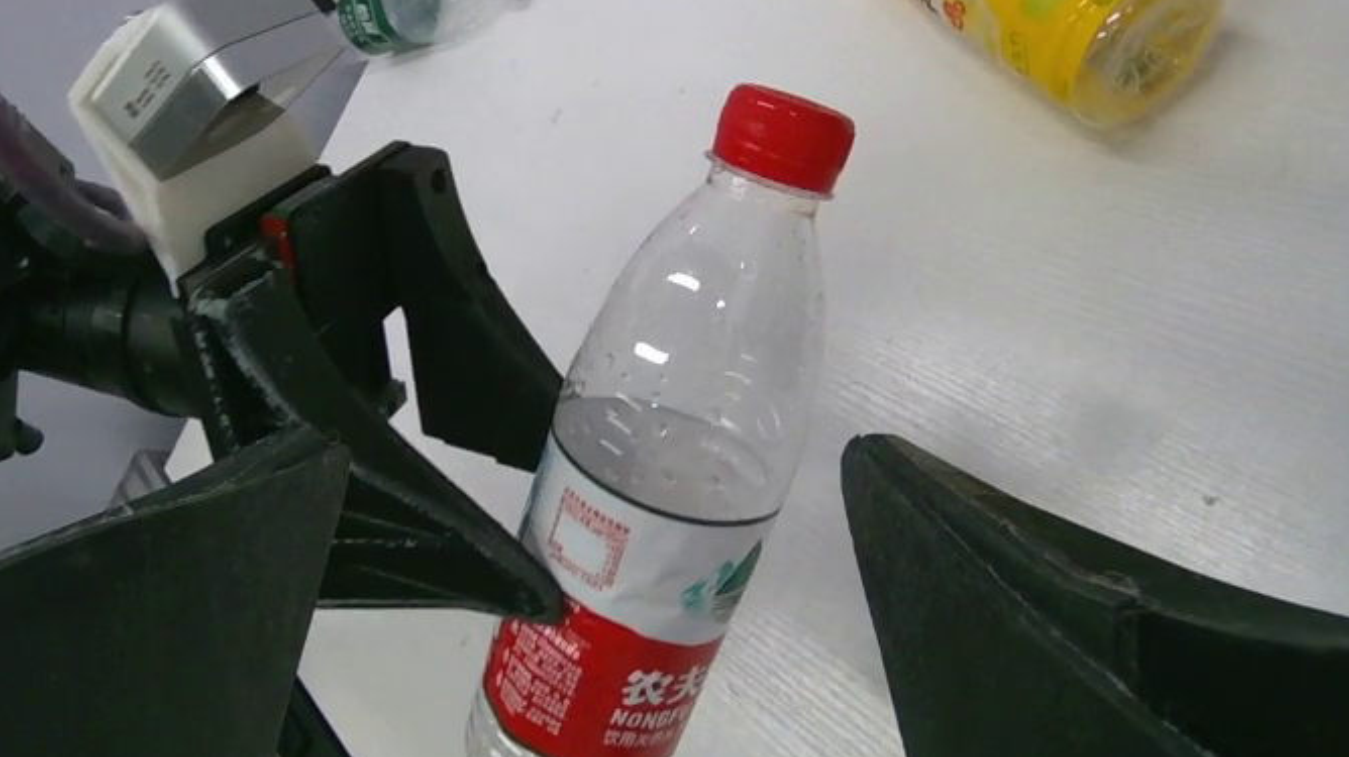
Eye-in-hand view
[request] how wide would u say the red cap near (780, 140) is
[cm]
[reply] Around 2.0 centimetres.
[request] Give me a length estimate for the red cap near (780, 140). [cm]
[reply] Around 3.1 centimetres.
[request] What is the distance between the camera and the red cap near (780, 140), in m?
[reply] Around 0.204 metres.
